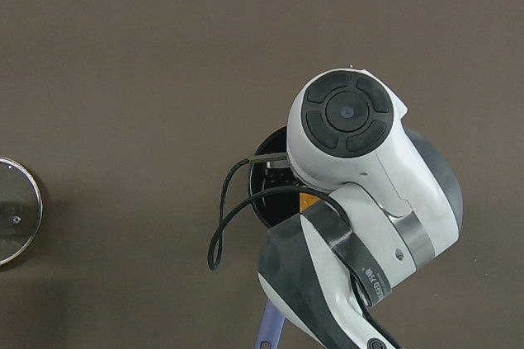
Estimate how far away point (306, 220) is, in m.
0.454
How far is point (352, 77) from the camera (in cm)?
41.8
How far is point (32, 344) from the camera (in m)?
0.830
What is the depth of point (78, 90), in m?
0.879
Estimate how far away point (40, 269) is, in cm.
84.2
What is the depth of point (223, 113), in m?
0.878
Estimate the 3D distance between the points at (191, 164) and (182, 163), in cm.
1.3
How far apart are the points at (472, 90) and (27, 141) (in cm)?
69.4
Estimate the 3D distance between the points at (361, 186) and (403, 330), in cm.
43.8
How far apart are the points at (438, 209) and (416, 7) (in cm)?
55.4
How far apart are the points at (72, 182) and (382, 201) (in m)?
0.596
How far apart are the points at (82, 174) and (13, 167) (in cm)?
10.5
